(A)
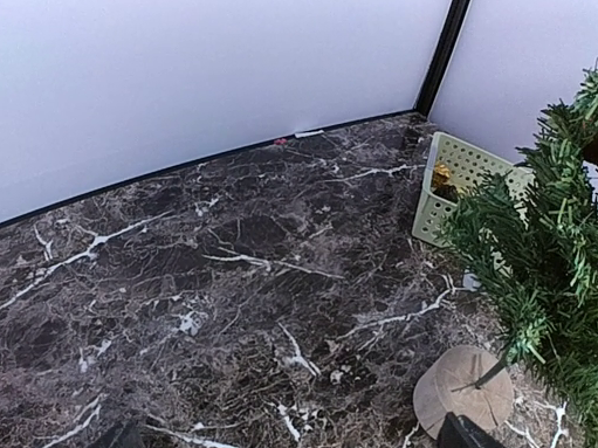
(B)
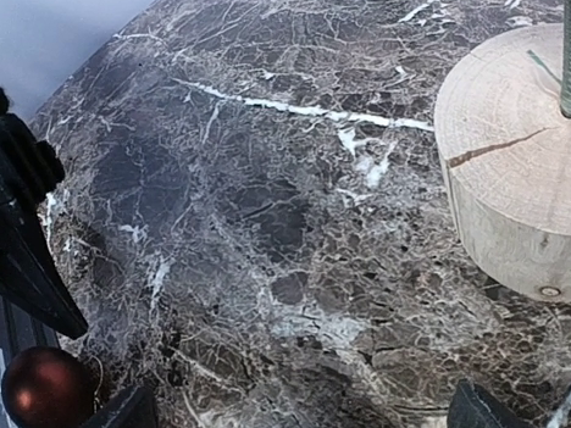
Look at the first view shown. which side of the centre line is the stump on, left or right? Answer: right
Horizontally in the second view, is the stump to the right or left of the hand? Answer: right
